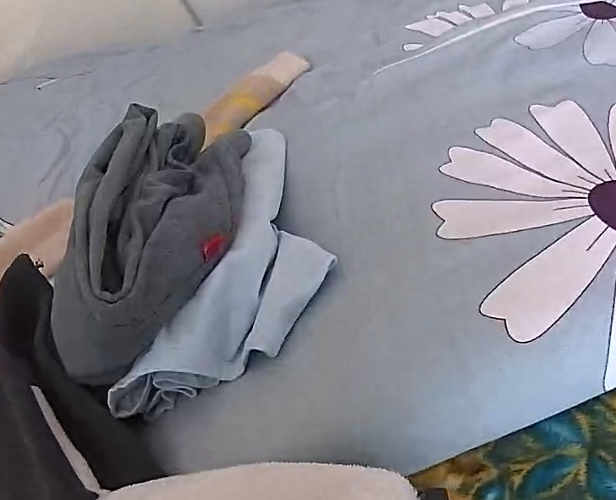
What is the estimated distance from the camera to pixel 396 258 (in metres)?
0.294

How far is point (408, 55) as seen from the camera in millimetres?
464

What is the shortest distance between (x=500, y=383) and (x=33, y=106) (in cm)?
99.6

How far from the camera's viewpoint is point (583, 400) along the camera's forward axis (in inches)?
8.48

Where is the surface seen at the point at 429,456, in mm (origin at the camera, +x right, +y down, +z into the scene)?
(59, 101, 235)

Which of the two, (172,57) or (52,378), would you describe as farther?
(172,57)

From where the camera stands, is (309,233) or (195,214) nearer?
(195,214)

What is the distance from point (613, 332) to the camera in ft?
0.668

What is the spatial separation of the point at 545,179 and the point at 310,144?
0.687ft

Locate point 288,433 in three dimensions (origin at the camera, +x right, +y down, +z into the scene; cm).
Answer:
(-1.2, 9.3, 25.6)

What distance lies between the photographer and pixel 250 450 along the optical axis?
0.262m

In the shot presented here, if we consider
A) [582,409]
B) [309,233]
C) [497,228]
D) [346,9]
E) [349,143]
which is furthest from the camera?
[346,9]

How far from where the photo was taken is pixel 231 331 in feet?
0.962

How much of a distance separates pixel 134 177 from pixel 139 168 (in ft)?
0.046

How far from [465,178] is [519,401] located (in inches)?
5.83

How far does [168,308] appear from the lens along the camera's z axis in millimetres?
278

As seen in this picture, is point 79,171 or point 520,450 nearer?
point 520,450

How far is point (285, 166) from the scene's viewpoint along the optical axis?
1.392 ft

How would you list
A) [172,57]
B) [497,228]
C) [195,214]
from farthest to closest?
1. [172,57]
2. [195,214]
3. [497,228]

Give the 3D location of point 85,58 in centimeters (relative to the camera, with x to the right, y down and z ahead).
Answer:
(-51.5, -45.6, 106.1)

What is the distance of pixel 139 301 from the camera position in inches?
10.14

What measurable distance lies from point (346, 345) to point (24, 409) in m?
0.214

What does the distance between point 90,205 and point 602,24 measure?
0.412 meters
